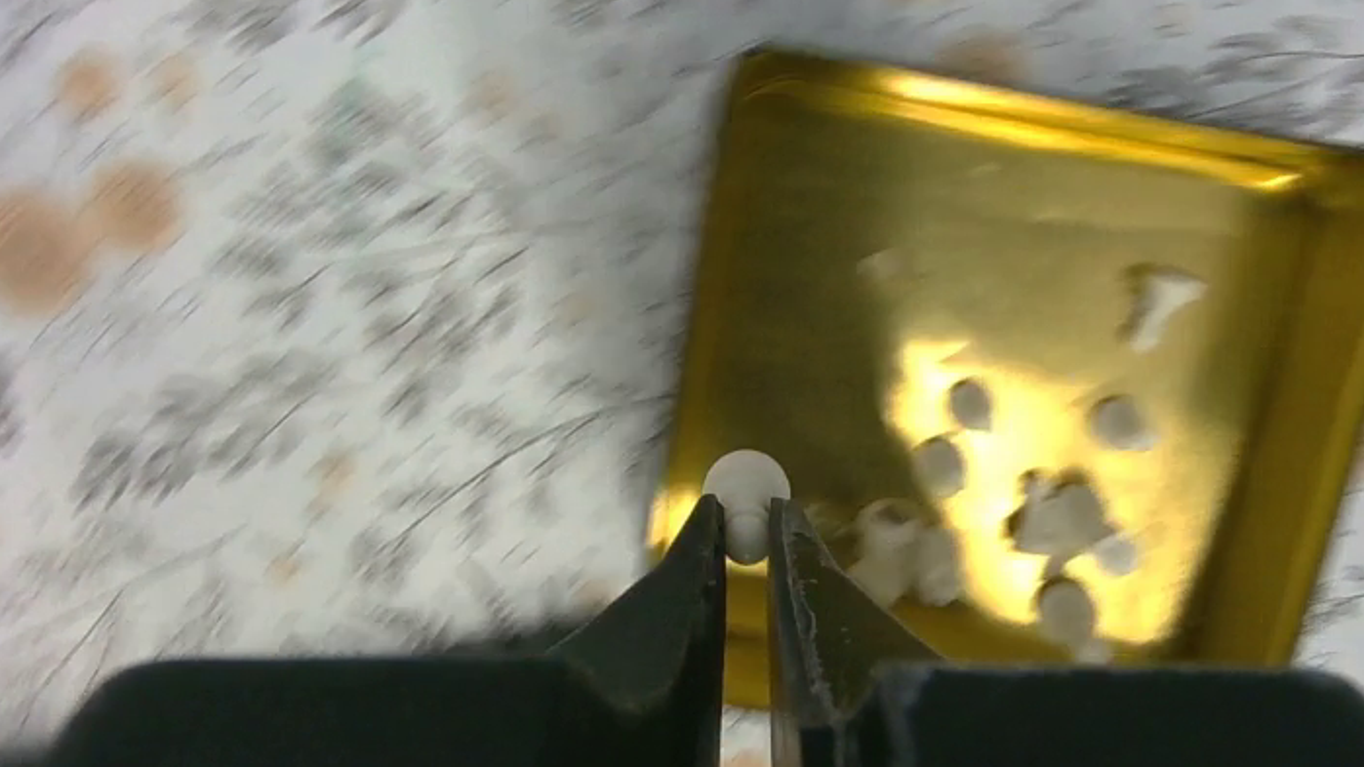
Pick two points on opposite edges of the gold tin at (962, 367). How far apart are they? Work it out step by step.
Real size ≈ 17.9 cm
Opposite edges: (691, 318), (1355, 439)
Size in the image = √((1355 − 691)² + (439 − 318)²) = 675 px
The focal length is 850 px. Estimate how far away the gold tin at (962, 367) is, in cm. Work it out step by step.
Depth = focal length × real size ÷ size in the image = 850 × 17.9 ÷ 675 = 22.5 cm
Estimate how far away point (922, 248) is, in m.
0.248
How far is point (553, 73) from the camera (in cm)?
24.8
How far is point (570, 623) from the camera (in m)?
0.280
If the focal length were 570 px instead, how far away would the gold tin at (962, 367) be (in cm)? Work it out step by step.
Depth = focal length × real size ÷ size in the image = 570 × 17.9 ÷ 675 = 15.1 cm
